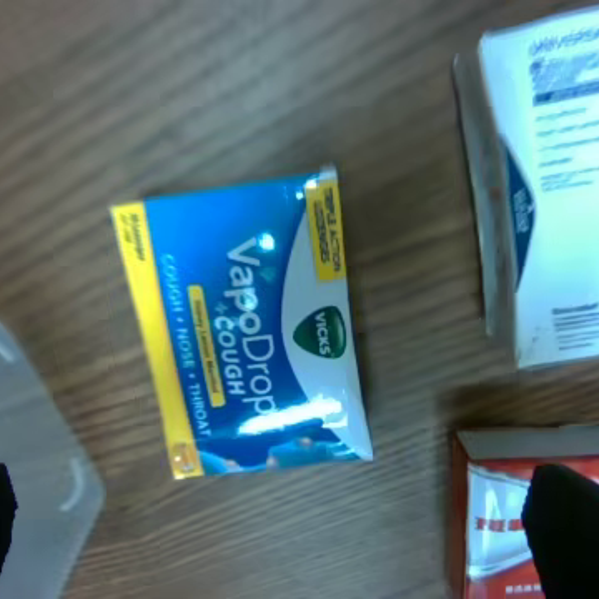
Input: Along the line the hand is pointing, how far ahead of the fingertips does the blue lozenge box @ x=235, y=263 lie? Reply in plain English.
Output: Looks like 10.5 centimeters.
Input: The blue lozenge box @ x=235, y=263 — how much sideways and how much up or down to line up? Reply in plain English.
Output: Move 1.0 centimeters to the left and 0.3 centimeters up to align with the blue lozenge box @ x=235, y=263.
